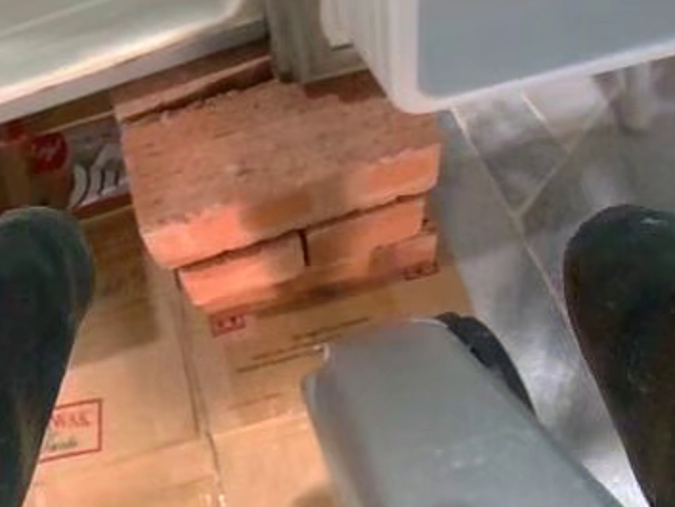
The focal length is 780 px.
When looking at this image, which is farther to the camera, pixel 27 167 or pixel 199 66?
pixel 27 167

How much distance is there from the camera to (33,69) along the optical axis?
0.494 metres

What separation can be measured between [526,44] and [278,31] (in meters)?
0.150

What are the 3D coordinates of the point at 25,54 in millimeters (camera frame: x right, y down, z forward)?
(-207, -132, 498)

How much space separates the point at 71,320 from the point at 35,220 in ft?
0.042

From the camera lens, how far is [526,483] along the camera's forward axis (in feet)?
0.667

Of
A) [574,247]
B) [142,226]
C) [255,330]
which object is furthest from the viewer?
[255,330]

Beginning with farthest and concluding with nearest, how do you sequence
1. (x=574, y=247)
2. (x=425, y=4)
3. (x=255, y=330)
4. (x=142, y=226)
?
(x=255, y=330), (x=142, y=226), (x=425, y=4), (x=574, y=247)

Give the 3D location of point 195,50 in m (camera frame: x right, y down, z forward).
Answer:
(-0.094, -0.135, 0.510)

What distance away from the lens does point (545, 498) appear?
0.198m

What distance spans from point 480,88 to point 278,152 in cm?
16.2

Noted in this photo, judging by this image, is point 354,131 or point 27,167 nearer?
point 354,131

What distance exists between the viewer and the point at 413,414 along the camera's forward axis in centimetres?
23.5

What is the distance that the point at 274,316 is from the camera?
2.234 feet

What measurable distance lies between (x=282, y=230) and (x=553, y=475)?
36.1cm

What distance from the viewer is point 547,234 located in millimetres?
702

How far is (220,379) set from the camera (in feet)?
2.183

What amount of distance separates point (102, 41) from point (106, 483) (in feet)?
1.174

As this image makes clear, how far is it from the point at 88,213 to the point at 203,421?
23.3 centimetres

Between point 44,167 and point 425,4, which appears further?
point 44,167

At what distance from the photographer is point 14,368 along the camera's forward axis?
74 millimetres

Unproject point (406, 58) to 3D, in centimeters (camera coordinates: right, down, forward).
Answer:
(3.2, -9.1, 36.4)

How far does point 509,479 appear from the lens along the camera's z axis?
0.205 m
